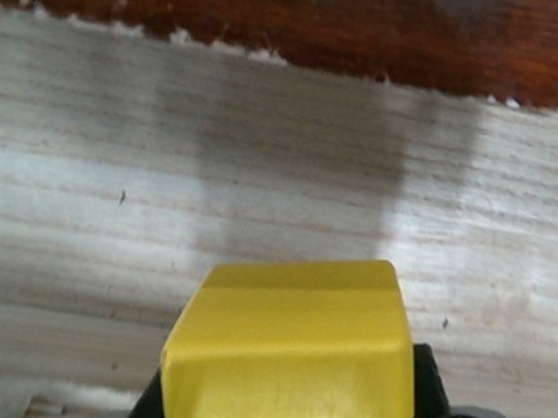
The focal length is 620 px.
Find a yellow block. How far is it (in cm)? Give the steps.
Location: (290, 379)
Edge pixels: (164, 395), (412, 395)
Span in the image = 412 - 164 = 248 px
Real span: about 4.8 cm
Distance = focal length * real span / span in the image = 620 * 4.8 / 248 = 12.0 cm
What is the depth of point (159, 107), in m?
0.20
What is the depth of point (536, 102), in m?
0.11
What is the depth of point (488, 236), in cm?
20.9
